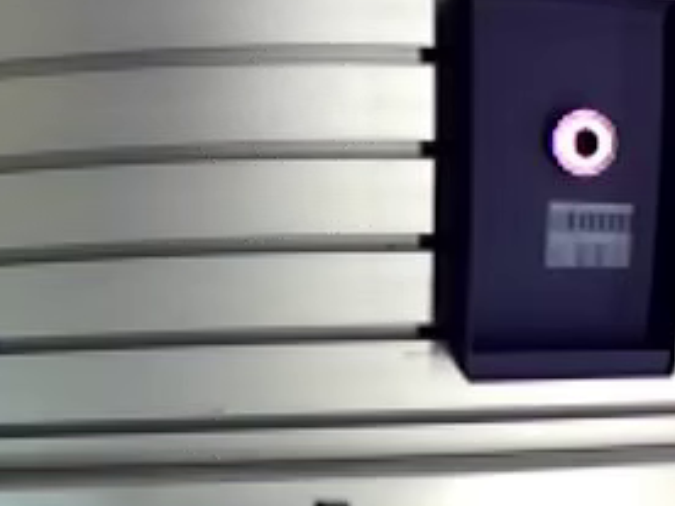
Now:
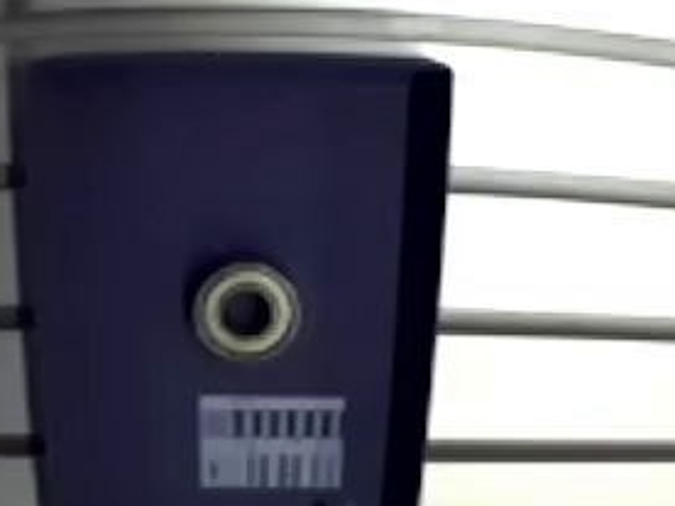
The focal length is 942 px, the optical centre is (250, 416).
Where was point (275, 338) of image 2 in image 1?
[602, 158]
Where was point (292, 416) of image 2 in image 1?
[602, 217]
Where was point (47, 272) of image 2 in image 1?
[470, 111]
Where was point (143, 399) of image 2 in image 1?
[513, 204]
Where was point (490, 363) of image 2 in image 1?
out of view
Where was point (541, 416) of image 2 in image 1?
out of view
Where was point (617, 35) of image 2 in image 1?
out of view
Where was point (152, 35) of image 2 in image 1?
out of view
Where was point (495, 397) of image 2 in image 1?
out of view
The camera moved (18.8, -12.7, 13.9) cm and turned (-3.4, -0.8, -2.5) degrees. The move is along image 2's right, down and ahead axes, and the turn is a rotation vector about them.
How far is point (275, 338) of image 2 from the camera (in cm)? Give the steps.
In image 1: (602, 158)
Lens distortion: too large to triangulate
Estimated depth ≈ 30.3 cm
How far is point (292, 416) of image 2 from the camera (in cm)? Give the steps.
In image 1: (602, 217)
Lens distortion: too large to triangulate
Estimated depth ≈ 32.7 cm
